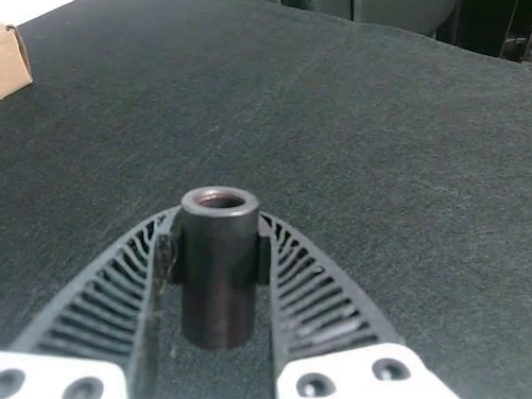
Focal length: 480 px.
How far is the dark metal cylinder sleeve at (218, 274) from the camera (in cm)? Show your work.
Actual span ≈ 4.2 cm
Endpoints: (218, 187), (218, 349)
Span in the image = 349 - 187 = 162 px
Distance = focal length · actual span / span in the image = 480 · 4.2 / 162 = 12.4 cm
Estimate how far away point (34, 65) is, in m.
0.436
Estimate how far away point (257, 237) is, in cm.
12.5
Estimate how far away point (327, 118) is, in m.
0.343
